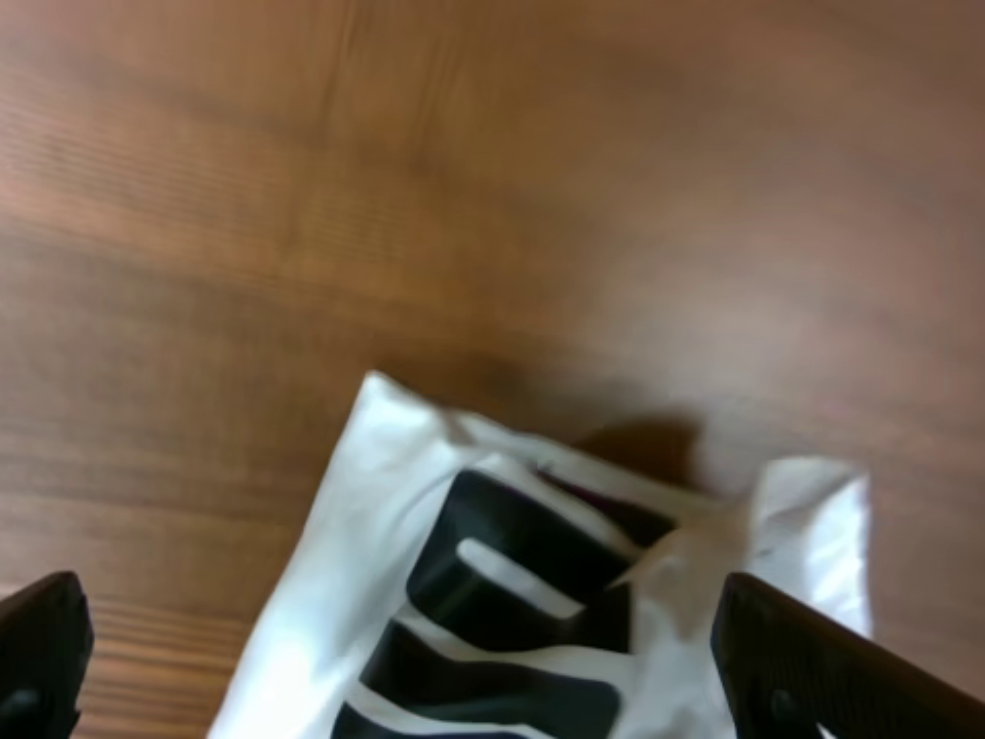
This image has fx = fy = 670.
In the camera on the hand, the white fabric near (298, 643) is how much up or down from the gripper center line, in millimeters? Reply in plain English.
117 millimetres down.
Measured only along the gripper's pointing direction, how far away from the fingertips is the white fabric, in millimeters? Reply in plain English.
Estimated 98 millimetres.
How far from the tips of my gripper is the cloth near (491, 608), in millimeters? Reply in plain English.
About 127 millimetres.
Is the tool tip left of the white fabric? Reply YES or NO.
NO.
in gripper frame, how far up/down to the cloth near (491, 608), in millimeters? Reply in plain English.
Go 89 millimetres down.
